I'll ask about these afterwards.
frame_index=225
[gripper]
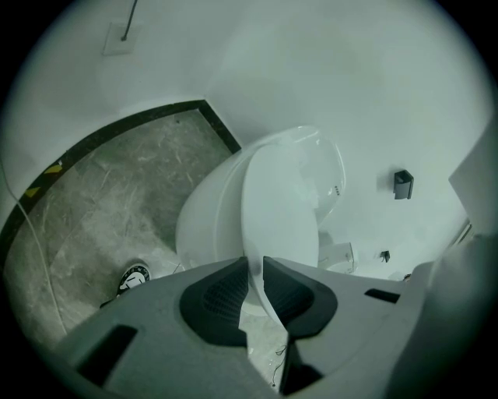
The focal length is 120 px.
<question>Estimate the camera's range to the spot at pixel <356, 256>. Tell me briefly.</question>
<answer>Its depth is about 29.9 in.</answer>
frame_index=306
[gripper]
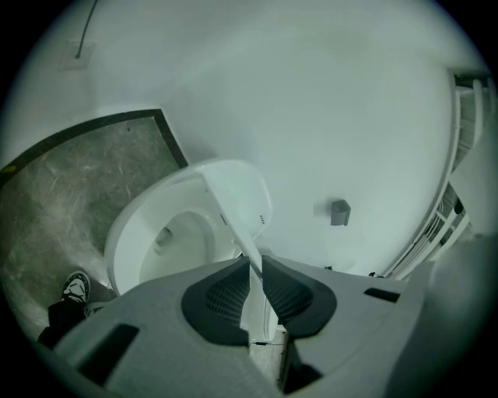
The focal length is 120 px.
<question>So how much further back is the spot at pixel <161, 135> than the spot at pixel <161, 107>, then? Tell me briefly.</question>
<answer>4.2 in farther.</answer>
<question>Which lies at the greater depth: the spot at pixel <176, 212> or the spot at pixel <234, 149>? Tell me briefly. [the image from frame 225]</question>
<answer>The spot at pixel <234, 149>, it's more distant.</answer>
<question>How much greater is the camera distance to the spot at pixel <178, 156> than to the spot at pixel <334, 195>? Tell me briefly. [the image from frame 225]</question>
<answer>That's about 2.7 in.</answer>
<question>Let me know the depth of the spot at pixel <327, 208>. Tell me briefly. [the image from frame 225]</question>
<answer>About 18.3 in.</answer>
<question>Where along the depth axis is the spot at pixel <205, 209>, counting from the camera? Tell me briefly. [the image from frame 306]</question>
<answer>I'd estimate 14.1 in.</answer>
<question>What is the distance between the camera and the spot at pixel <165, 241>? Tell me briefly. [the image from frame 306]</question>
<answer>Close to 17.2 in.</answer>
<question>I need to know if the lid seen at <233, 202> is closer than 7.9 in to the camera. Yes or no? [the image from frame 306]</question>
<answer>no</answer>
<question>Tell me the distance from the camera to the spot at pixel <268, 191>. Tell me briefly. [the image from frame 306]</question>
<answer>The camera is 19.7 in from the spot at pixel <268, 191>.</answer>
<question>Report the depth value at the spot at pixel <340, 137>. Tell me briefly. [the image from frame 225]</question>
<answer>The depth is 20.5 in.</answer>
